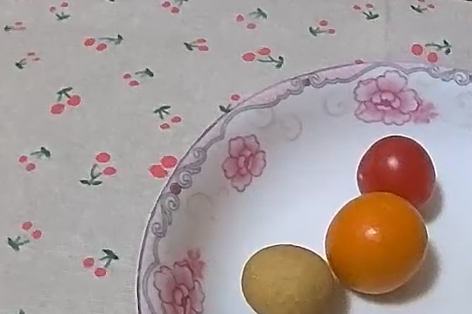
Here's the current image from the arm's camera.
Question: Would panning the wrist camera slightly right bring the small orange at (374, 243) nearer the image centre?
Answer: Yes

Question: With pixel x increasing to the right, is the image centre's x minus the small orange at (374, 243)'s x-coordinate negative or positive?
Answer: Negative

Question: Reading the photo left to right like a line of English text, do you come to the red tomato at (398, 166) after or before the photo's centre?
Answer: After

